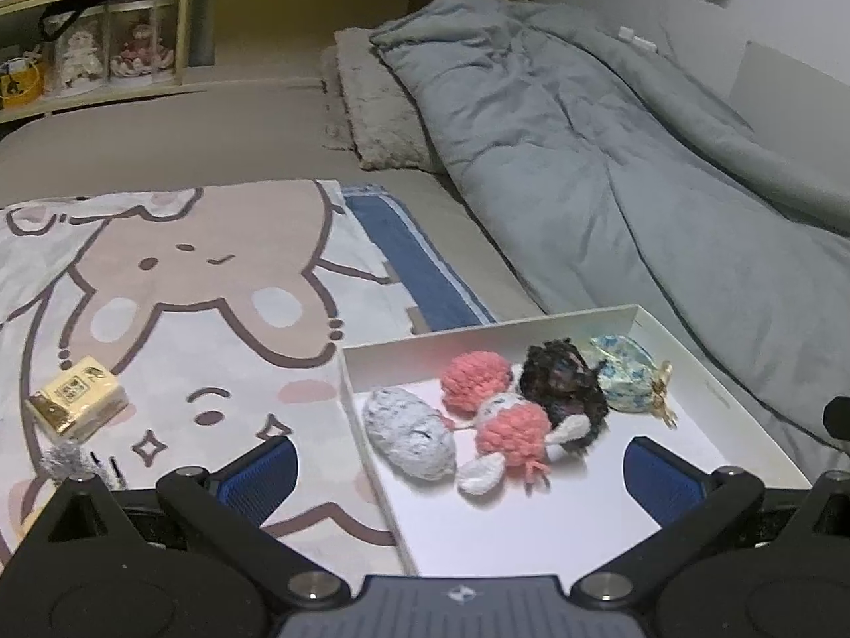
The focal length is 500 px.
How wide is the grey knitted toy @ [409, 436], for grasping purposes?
5.4 cm
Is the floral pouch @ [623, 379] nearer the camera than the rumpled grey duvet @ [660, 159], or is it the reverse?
The floral pouch
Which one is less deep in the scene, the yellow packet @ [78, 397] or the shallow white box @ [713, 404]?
The yellow packet
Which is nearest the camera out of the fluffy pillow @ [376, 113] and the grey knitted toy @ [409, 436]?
The grey knitted toy
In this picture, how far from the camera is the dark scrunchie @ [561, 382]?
37.8 cm
